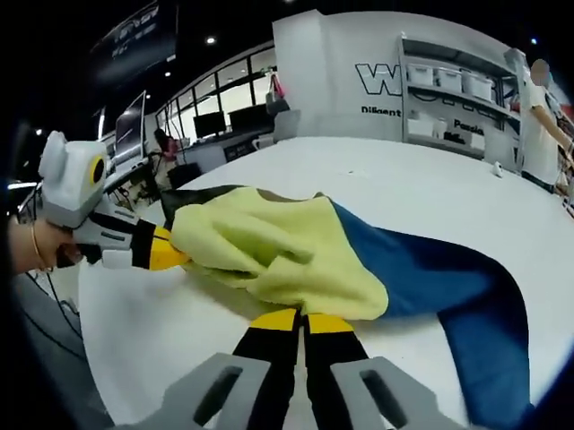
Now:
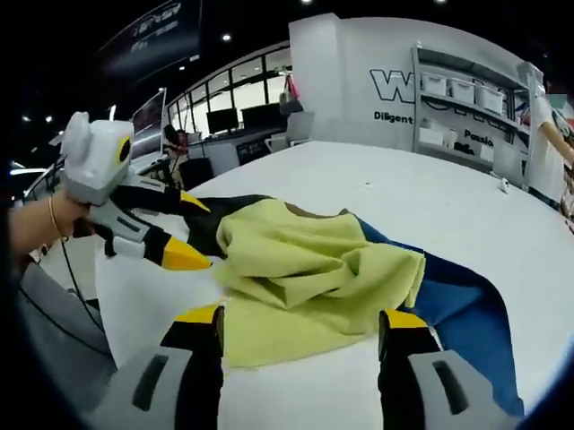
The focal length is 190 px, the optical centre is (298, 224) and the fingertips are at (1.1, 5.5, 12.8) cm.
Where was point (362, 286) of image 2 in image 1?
[335, 275]
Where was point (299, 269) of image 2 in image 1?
[261, 255]
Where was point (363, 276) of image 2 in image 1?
[334, 263]
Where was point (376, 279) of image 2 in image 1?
[350, 266]
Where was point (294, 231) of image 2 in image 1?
[262, 216]
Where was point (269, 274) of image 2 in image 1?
[231, 262]
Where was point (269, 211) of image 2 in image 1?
[239, 201]
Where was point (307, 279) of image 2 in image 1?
[271, 267]
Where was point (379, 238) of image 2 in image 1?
[357, 223]
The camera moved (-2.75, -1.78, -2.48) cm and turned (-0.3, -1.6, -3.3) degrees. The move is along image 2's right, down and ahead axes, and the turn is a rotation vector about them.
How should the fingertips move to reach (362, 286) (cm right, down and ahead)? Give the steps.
In image 1: (335, 275)
Lens distortion: too large to triangulate
Depth by eye ≈ 14.8 cm
Right of the camera ≈ 5.5 cm
Down from the camera ≈ 5.2 cm
From the fingertips = (right, down, depth) - fingertips = (5.5, 5.2, 14.8) - (1.1, 5.5, 12.8) = (4.4, -0.3, 2.0) cm
Is that point where the fingertips would close? no
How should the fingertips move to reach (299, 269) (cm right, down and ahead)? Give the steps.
In image 1: (261, 255)
Lens distortion: small
Corrected for the turn = (261, 255) rotated by (0.3, 1.6, 3.3) degrees = (265, 252)
Disparity in x = 265 - 299 = -34 px
Pixels from centre = 265 - 298 = -33 px
Depth = (focal length * move right - pixels from centre * move ahead) / disparity = (190 * (-2.75) - (-33) * (-2.48)) / (-34) = (-522.5 - 81.84) / (-34) = -604.34 / (-34) = 17.8 cm
Right of the camera = (x - centre x) * depth / focal length = (299 - 298) * 17.8 / 190 = 0.1 cm
Down from the camera = (y - centre y) * depth / focal length = (269 - 224) * 17.8 / 190 = 4.2 cm
From the fingertips = (right, down, depth) - fingertips = (0.1, 4.2, 17.8) - (1.1, 5.5, 12.8) = (-1.0, -1.3, 5.0) cm
Is that point where the fingertips would close? no
